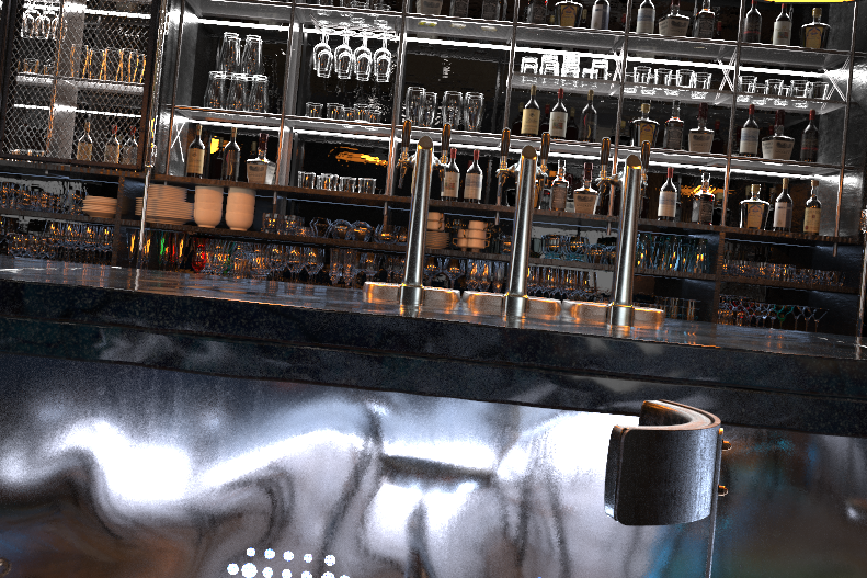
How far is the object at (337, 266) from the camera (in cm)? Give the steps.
Endpoints: (337, 248), (336, 285)
True size ≈ 18.9 cm
Size in pixels = √((337 - 336)² + (285 - 248)²) = 37 px
Focal length ≈ 970 px
Depth = focal length × true size / size in pixels = 970 × 18.9 / 37 = 495.5 cm
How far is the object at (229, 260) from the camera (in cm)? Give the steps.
Endpoints: (230, 241), (226, 275)
True size ≈ 17.9 cm
Size in pixels = √((230 - 226)² + (275 - 241)²) = 34 px
Depth = focal length × true size / size in pixels = 970 × 17.9 / 34 = 510.7 cm
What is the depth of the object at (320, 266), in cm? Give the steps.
Endpoints: (319, 248), (316, 282)
True size ≈ 18.3 cm
Size in pixels = √((319 - 316)² + (282 - 248)²) = 34 px
Depth = focal length × true size / size in pixels = 970 × 18.3 / 34 = 522.1 cm
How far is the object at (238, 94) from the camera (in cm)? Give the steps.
Endpoints: (239, 74), (235, 111)
True size ≈ 19.7 cm
Size in pixels = √((239 - 235)² + (111 - 74)²) = 37 px
Depth = focal length × true size / size in pixels = 970 × 19.7 / 37 = 516.5 cm
